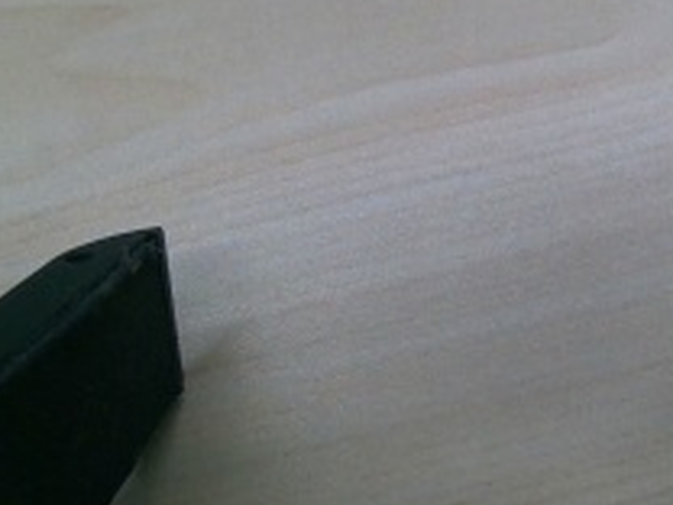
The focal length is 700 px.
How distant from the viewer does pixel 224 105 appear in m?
0.121

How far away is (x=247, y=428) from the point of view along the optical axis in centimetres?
9.9

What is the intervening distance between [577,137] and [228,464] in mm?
72

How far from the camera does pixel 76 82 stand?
127 millimetres

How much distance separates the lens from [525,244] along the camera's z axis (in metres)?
0.104

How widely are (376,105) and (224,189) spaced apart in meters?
0.028

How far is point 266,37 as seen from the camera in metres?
0.126

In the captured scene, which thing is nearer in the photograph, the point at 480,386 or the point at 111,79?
the point at 480,386

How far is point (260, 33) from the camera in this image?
126 millimetres

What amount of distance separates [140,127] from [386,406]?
0.202 feet

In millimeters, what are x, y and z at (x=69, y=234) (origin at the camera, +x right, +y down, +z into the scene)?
(-40, -3, 115)

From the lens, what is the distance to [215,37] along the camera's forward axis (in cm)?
12.7

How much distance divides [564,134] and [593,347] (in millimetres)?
36

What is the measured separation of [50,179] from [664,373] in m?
0.098

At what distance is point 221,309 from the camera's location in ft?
0.348

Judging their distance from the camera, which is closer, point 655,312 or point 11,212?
point 655,312

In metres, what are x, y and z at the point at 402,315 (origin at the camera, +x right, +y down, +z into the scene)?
(0.010, 0.009, 0.102)

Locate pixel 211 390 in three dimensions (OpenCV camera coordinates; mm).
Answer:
(-17, 19, 102)

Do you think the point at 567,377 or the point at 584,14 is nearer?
the point at 567,377

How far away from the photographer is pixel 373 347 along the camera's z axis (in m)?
0.101

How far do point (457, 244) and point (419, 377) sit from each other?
2.1 cm
